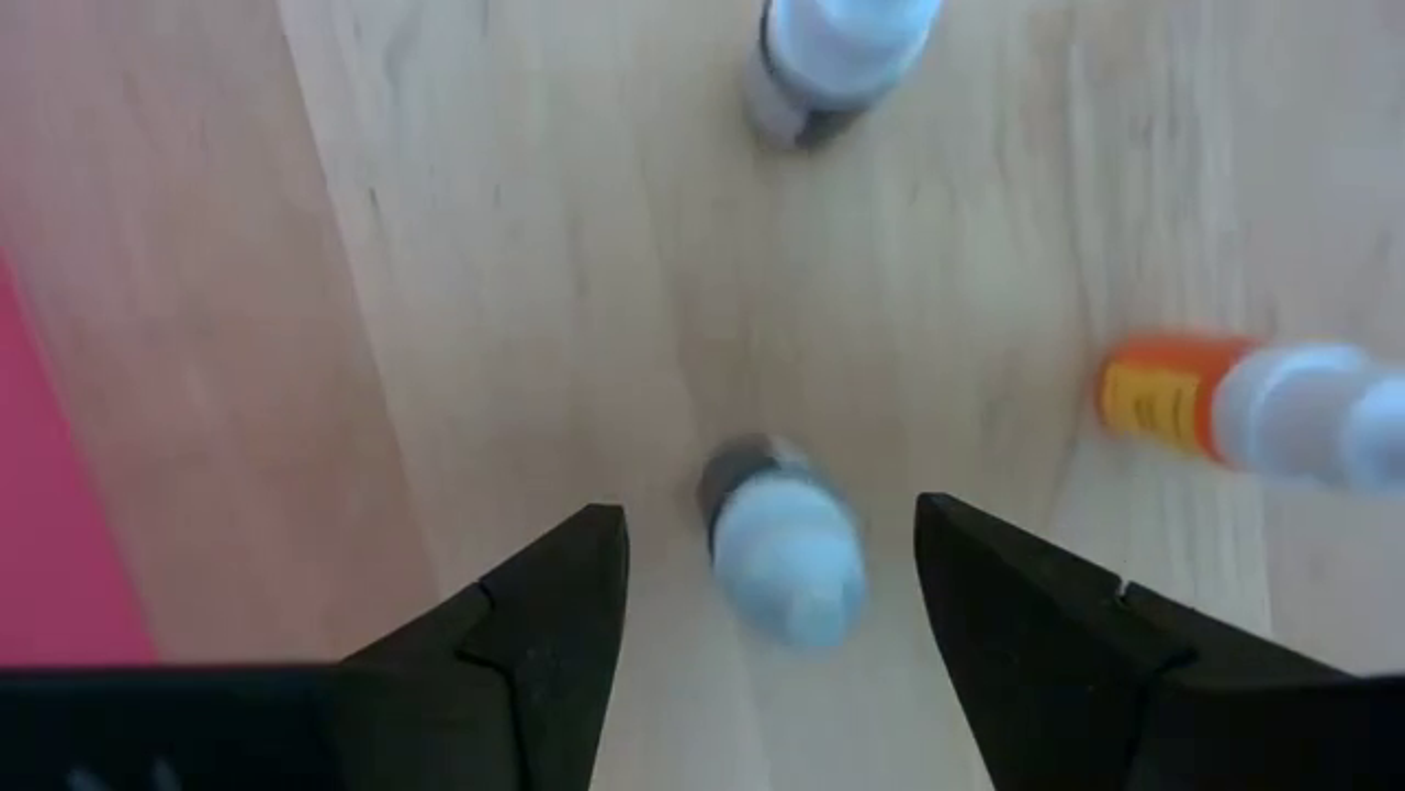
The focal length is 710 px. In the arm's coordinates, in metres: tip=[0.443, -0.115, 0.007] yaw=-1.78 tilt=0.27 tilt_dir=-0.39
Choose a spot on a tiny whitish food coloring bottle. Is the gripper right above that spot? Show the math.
Tiny whitish food coloring bottle: pixel (1285, 409)
Spot straight below the gripper: (775, 518)
Gap right in the picture ≈ 0.057 m
Gap up in the picture ≈ 0.020 m
Picture right, in the arm's axes = (cos(yaw), sin(yaw)) = (cos(-1.78), sin(-1.78)) = (-0.208, -0.978)
Picture up, in the arm's axes = (-sin(yaw), cos(yaw)) = (0.978, -0.208)
Move = gap right × picture right + gap up × picture up = 0.057 × (-0.208, -0.978) + 0.020 × (0.978, -0.208) = (0.008, -0.060) m
New position = tip + move = (0.443, -0.115) + (0.008, -0.060) = (0.451, -0.175) m
Length of the move = √(0.008² + (-0.060)²) = 0.061 m
Lined up (within 0.02 m)? 0.061 ≥ 0.02, so no
